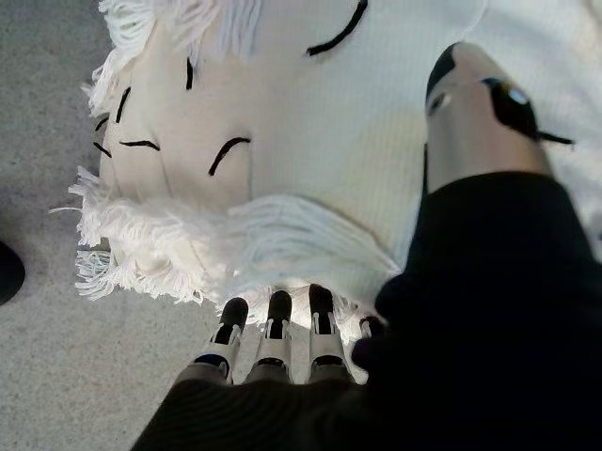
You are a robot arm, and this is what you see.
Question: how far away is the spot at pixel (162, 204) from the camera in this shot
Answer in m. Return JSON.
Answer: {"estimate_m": 0.130}

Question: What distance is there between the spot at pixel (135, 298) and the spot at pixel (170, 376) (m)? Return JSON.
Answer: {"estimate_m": 0.096}

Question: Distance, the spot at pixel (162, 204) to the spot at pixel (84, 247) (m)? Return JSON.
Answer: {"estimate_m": 0.217}

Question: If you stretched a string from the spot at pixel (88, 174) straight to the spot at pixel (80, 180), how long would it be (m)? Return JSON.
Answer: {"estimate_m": 0.011}

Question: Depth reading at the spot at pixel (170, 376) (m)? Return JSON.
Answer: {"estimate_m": 0.319}

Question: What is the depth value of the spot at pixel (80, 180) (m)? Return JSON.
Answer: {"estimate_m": 0.285}

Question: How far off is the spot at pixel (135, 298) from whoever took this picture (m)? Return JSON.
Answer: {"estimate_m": 0.302}

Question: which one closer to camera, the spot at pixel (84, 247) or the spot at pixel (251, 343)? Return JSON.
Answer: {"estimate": "spot at pixel (84, 247)"}

